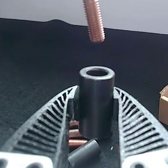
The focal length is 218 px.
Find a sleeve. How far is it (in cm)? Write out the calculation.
Pixel: (96, 110)
Endpoints: (79, 102), (113, 103)
Span in the image = √((113 - 79)² + (103 - 102)²) = 34 px
Physical span ≈ 1.9 cm
Distance = focal length × physical span / span in the image = 218 × 1.9 / 34 = 12.2 cm
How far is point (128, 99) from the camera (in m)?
0.117
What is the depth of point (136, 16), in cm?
46.5
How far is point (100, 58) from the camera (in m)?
0.404
